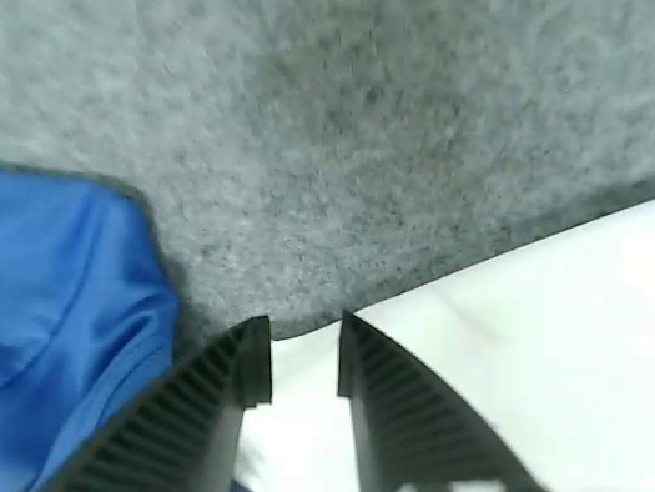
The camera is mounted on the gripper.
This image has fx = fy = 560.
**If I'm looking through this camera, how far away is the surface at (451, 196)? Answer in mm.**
199

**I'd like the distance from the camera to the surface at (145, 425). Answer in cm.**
9

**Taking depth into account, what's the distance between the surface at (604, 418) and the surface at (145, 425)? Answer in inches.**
7

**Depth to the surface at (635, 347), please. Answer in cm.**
20

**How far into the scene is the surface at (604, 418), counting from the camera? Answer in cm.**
21

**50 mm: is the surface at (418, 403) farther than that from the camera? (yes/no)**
Yes

